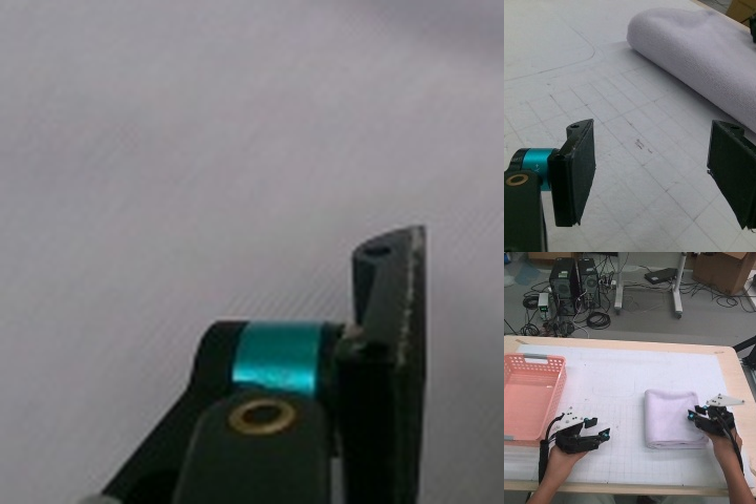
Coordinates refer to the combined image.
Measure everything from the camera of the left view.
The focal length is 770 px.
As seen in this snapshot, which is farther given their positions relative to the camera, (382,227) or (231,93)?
(231,93)

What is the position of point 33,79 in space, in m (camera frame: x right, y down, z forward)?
(-0.053, -0.043, 0.211)

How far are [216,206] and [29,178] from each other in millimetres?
45

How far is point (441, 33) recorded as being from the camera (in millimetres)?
195

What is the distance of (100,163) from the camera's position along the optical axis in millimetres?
190

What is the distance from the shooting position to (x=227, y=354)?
0.086m

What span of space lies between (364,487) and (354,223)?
0.316ft

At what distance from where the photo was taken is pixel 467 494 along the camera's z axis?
0.420 feet

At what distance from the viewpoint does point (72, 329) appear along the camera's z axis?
165 mm

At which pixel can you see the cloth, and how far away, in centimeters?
(128, 195), 18.2 centimeters

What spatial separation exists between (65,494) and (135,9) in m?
0.133

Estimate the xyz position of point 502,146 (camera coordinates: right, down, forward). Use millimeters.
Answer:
(58, -25, 170)

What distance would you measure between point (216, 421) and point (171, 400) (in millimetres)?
82

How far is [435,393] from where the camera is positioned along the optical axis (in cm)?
14.0

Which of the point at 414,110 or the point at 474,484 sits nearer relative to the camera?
the point at 474,484

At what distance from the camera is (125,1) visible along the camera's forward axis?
223mm

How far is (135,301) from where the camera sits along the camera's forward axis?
0.544ft

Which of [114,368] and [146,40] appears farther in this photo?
[146,40]
